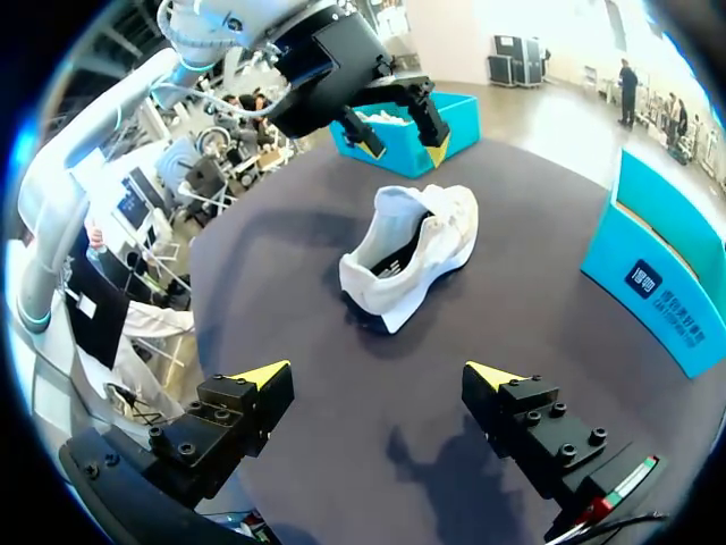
Prompt: Tell me the distance from the viewpoint to point x=234, y=450. Answer in centimeters. Return JSON.
Response: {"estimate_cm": 4.8}

Prompt: Guess how far point x=212, y=167 is from the lens. Answer in centimeters. Return JSON.
Response: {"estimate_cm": 187.1}

Prompt: Along the viewing direction, how far away is point x=522, y=416, in centimeters? Return JSON.
Response: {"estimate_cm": 6.1}

Prompt: Can you tell how much farther the camera is from point x=203, y=218 than from point x=513, y=327, in centimeters? Return JSON.
Response: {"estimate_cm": 233.5}

Prompt: Find the depth of point x=363, y=416. Answer in centimeters. Return JSON.
Response: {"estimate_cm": 27.3}

Prompt: How much distance separates the camera from point x=563, y=324, in centimeters? Return JSON.
Response: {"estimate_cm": 26.1}

